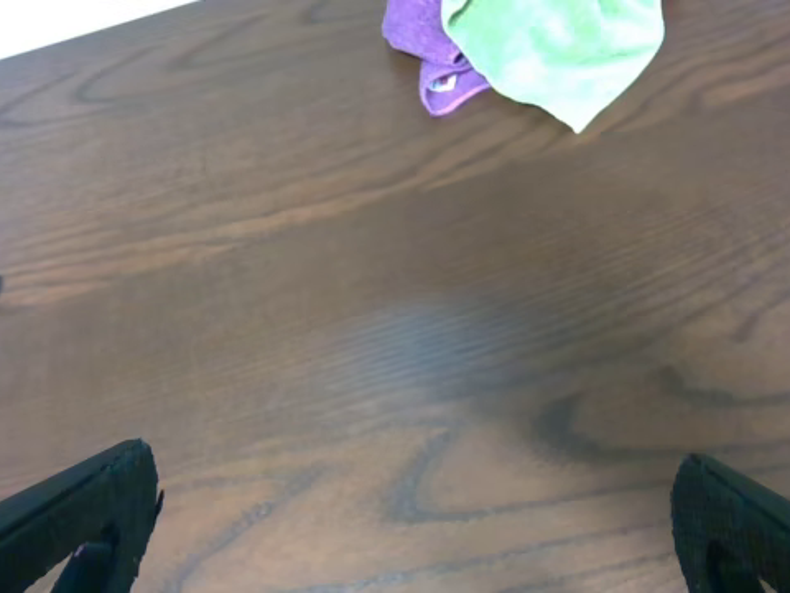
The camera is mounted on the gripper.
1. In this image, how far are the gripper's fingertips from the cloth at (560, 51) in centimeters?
41.2 cm
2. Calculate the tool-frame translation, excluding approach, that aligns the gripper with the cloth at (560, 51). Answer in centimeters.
right 11.4 cm / up 7.1 cm
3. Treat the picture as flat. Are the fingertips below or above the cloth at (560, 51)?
below
